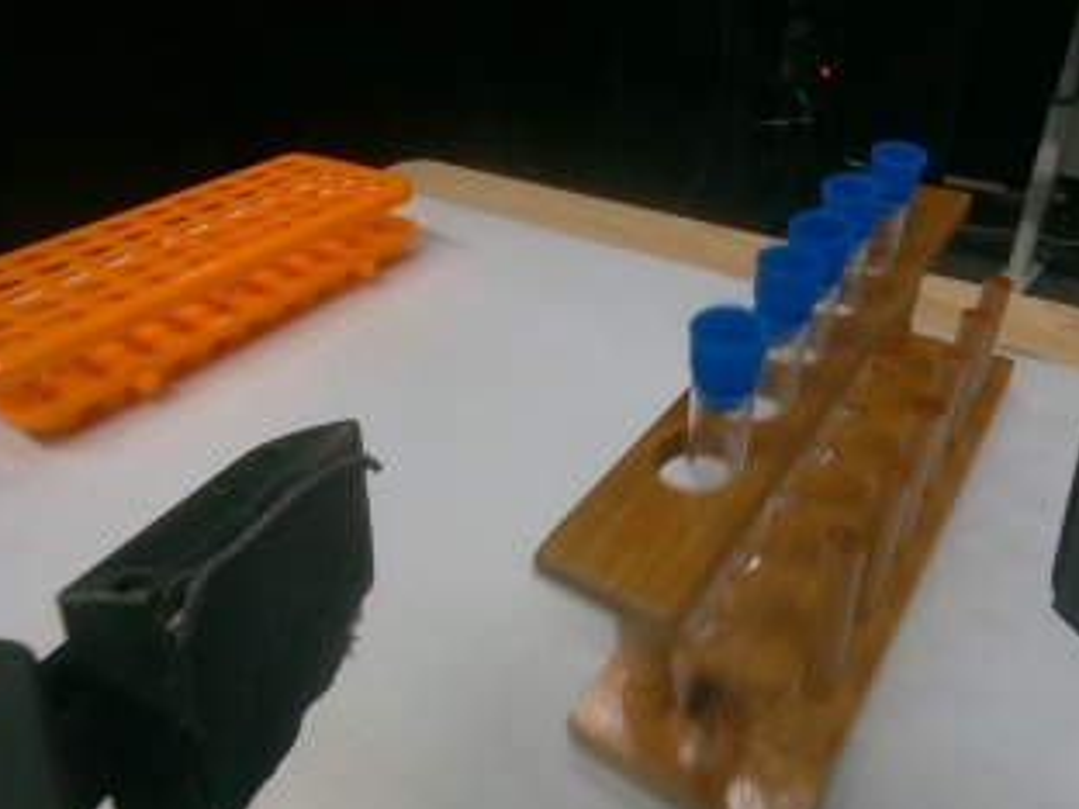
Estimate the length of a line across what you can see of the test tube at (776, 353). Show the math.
Physical span: about 4.5 cm
Edges: (767, 421), (792, 246)
Apparent span = sqrt((792 - 767)^2 + (421 - 246)^2) = 177 px
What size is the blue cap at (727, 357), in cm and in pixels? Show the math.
Physical span: about 2.2 cm
Edges: (727, 305), (727, 409)
Apparent span = 409 - 305 = 104 px
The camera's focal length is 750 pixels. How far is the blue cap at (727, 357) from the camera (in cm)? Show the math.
Distance = focal length * physical span / apparent span = 750 * 2.2 / 104 = 15.9 cm
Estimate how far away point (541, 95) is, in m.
1.56
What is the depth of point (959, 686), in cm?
22.3
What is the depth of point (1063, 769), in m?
0.20
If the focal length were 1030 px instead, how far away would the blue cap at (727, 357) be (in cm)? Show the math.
Distance = focal length * physical span / apparent span = 1030 * 2.2 / 104 = 21.8 cm
